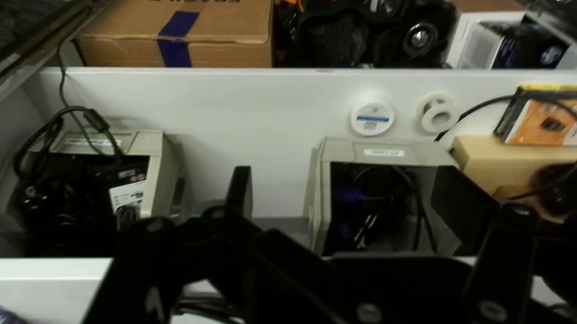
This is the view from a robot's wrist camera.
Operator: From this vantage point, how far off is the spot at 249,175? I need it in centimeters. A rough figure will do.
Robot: 15
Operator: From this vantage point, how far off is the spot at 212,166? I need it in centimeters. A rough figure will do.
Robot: 59
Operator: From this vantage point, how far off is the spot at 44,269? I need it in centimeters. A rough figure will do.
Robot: 25
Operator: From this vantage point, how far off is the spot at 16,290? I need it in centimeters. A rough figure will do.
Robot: 26
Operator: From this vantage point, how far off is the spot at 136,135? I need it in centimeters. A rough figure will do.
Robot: 52
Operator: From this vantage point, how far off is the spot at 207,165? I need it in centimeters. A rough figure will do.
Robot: 59
